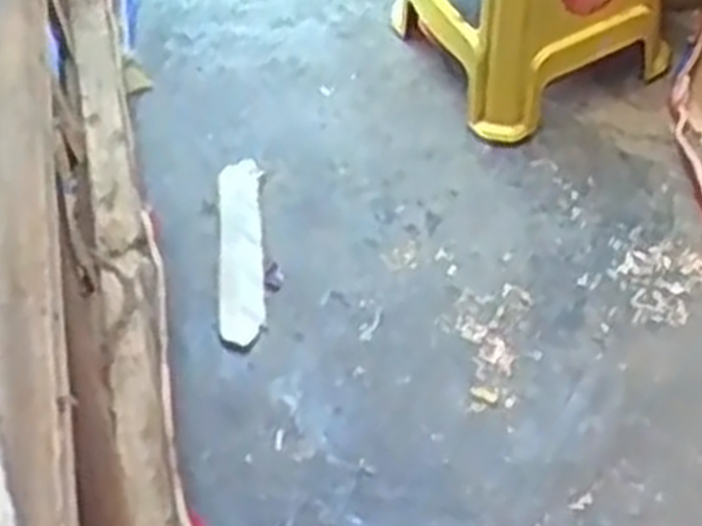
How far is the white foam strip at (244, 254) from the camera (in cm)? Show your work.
Edges: (243, 159), (243, 349)
True size ≈ 28.7 cm
Size in pixels = 349 − 159 = 190 px
Focal length ≈ 1180 px
Distance = focal length × true size ÷ size in pixels = 1180 × 28.7 ÷ 190 = 178.2 cm
